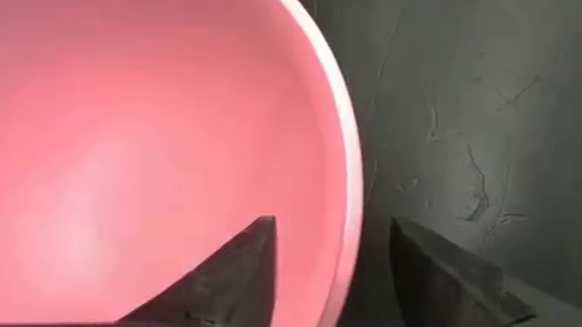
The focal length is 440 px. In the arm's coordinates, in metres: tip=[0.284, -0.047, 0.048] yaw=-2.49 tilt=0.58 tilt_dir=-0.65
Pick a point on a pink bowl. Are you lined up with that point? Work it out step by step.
Pink bowl: at (107, 113)
Going straight down, the gripper lands at: (335, 235)
Gap right in the picture ≈ -0.093 m
Gap up in the picture ≈ 0.050 m
Picture right, in the arm's axes = (cos(yaw), sin(yaw)) = (cos(-2.49), sin(-2.49)) = (-0.795, -0.606)
Picture up, in the arm's axes = (-sin(yaw), cos(yaw)) = (0.606, -0.795)
Move = gap right · picture right + gap up · picture up = -0.093 · (-0.795, -0.606) + 0.050 · (0.606, -0.795) = (0.104, 0.017) m
New position = tip + move = (0.284, -0.047) + (0.104, 0.017) = (0.388, -0.030) m
Distance to move = √(0.104² + 0.017²) = 0.105 m
Lined up (within 0.02 m)? 0.105 ≥ 0.02, so no
